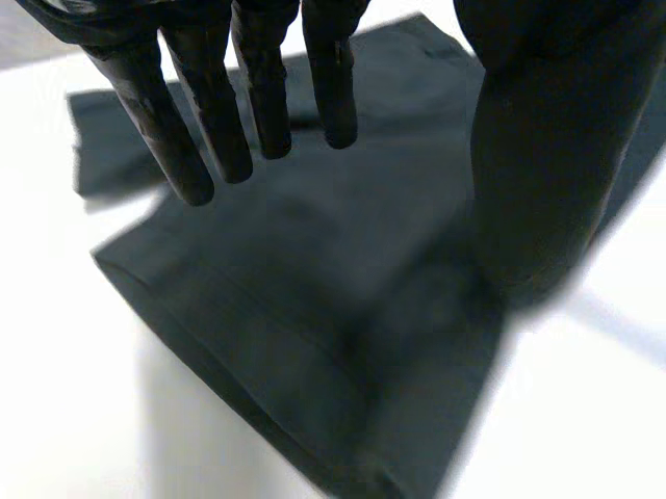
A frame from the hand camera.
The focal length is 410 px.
The depth at pixel (43, 76) is 57.3 cm.
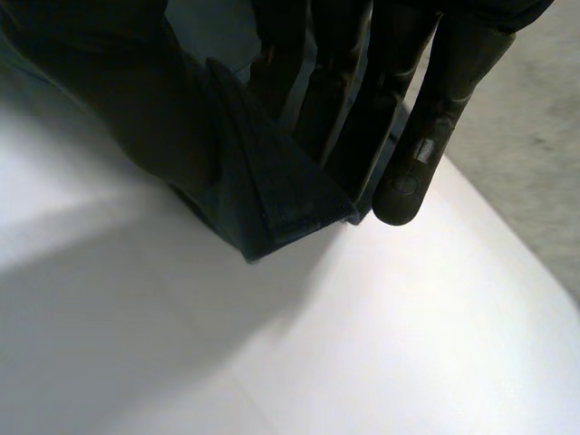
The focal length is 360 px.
The depth at pixel (149, 403) is 11.9 cm.
